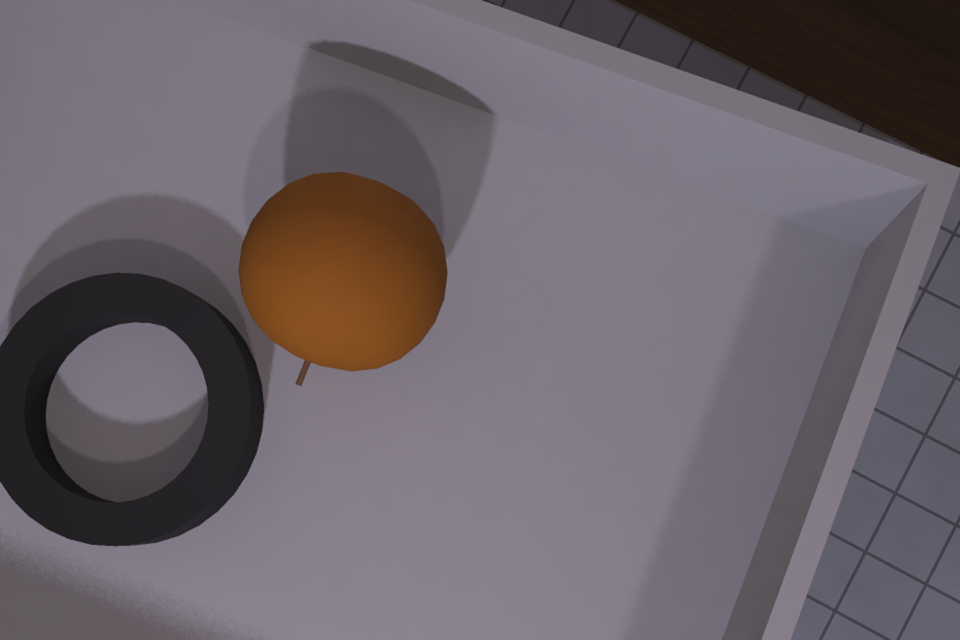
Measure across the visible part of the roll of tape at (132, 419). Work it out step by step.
Real size ≈ 11.0 cm
Endpoints: (132, 273), (132, 545)
Apparent size = 545 - 273 = 272 px
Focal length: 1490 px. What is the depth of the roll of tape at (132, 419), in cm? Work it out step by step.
Distance from the camera = focal length · real size / apparent size = 1490 · 11.0 / 272 = 60.3 cm
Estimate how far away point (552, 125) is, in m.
0.608
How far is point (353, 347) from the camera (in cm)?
55.6
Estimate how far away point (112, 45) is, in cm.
64.7
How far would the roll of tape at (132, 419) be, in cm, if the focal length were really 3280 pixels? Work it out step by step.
Distance from the camera = focal length · real size / apparent size = 3280 · 11.0 / 272 = 132.6 cm
